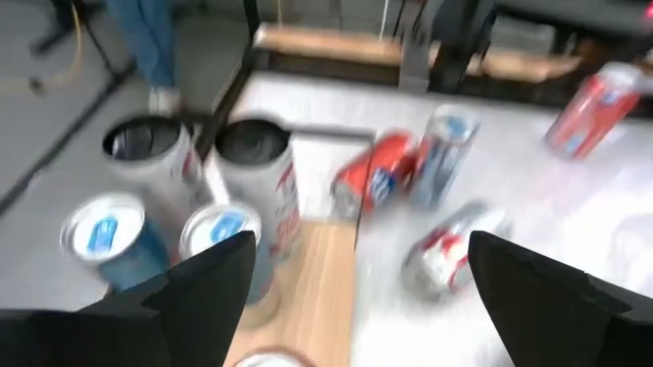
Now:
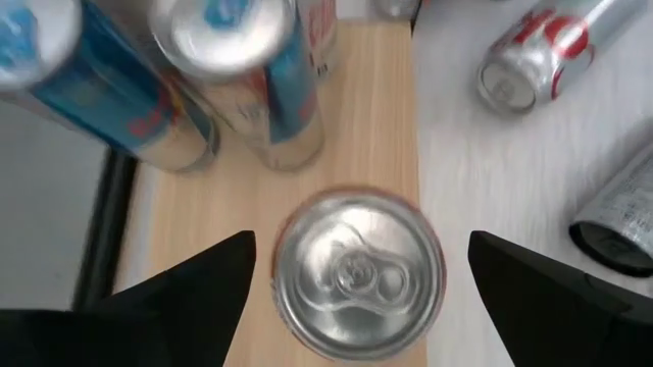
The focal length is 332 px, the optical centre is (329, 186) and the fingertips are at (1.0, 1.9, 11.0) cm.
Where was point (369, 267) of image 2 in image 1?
out of view
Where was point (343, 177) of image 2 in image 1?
[289, 343]
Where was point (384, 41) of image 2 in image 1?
[335, 238]
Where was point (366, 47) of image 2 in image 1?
[322, 240]
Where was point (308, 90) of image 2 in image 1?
[269, 272]
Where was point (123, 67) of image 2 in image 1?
[154, 251]
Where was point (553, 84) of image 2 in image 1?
[450, 283]
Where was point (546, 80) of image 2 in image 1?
[445, 279]
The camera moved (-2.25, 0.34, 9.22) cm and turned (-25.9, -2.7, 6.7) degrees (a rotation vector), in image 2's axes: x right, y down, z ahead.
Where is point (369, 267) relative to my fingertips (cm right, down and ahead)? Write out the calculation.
Match in image 1: out of view, so can't triangulate
Depth ≈ 11.2 cm
Right of the camera = (x − centre x) × depth ÷ focal length = (369 − 329) × 11.2 ÷ 332 = 1.3 cm
Down from the camera = (y − centre y) × depth ÷ focal length = (267 − 186) × 11.2 ÷ 332 = 2.7 cm
From the fingertips = (right, down, depth) − fingertips = (1.3, 2.7, 11.2) − (1.0, 1.9, 11.0) = (0.3, 0.8, 0.2) cm
Would closing now pinch that exact spot? yes
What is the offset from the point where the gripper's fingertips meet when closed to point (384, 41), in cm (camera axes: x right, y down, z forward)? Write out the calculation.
Match in image 1: (335, 238)
Lens distortion: small
With the camera's turn undone = (335, 238) rotated by (25.9, 2.7, -6.7) degrees = (348, 83)
Parallax in y = 83 − 41 = 42 px
Pixels from centre = 83 − 186 = -103 px
Depth = (focal length × move down − pixels from centre × move ahead) ÷ parallax = (332 × 0.34 − (-103) × 9.22) ÷ 42 = (112.88 − (-949.66)) ÷ 42 = 1062.54 ÷ 42 = 25.3 cm
Right of the camera ≈ 4.2 cm
Down from the camera ≈ -11.2 cm
From the fingertips = (right, down, depth) − fingertips = (4.2, -11.2, 25.3) − (1.0, 1.9, 11.0) = (3.2, -13.1, 14.3) cm
Would closing now pinch that exact spot? no
